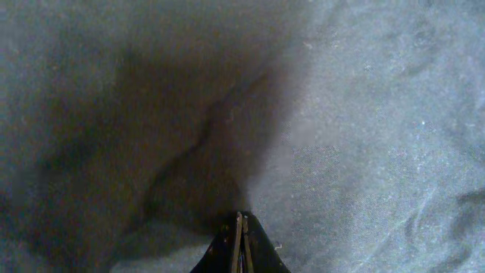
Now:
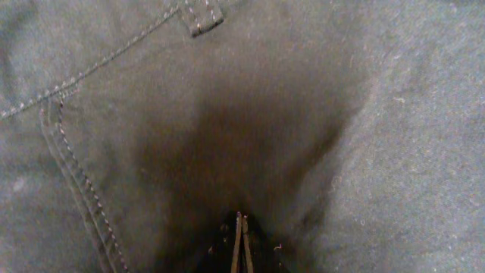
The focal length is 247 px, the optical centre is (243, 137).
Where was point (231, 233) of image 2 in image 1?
on the gripper
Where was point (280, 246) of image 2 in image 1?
moved
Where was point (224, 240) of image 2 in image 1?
on the gripper
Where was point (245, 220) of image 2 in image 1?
on the gripper
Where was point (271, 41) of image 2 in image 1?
out of view
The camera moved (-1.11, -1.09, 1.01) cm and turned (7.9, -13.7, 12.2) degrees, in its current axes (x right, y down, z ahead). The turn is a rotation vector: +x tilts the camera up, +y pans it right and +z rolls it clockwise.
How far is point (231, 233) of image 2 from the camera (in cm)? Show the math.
In image 1: it moves with the camera, so can't triangulate
Estimated depth ≈ 7.4 cm
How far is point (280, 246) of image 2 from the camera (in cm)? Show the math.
In image 1: it moved, so can't triangulate
Estimated depth ≈ 9.6 cm
